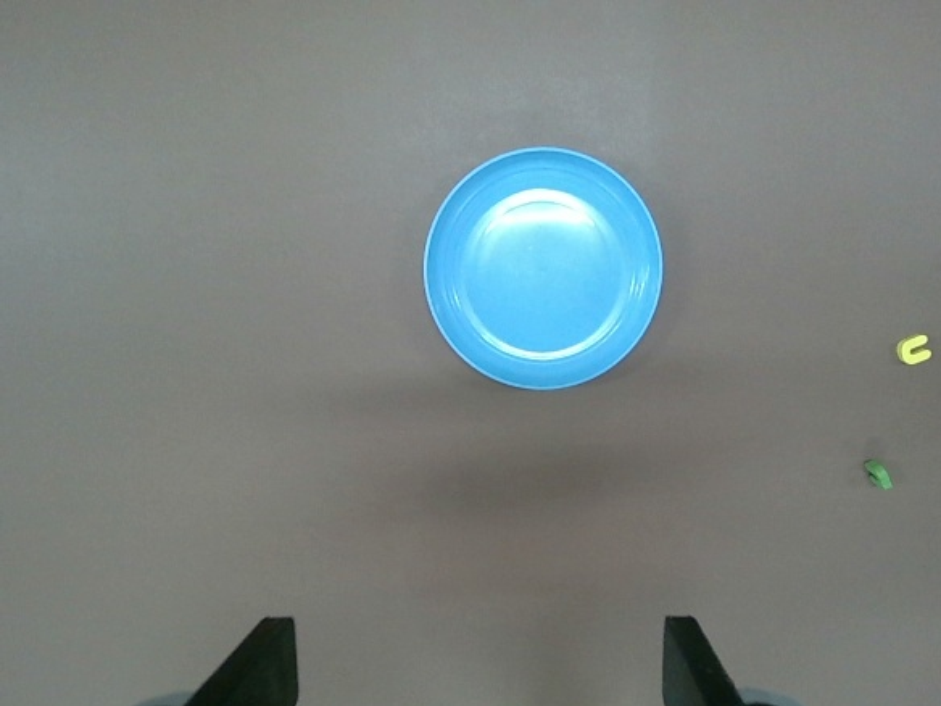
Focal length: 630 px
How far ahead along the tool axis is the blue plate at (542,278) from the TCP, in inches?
15.1 inches
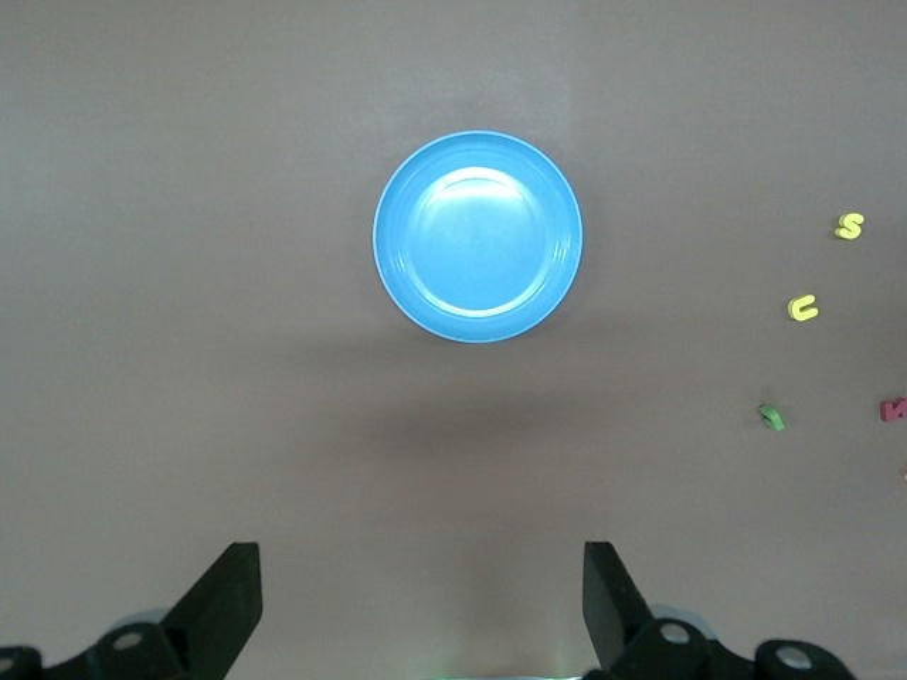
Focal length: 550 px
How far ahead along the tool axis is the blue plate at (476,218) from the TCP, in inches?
15.0 inches
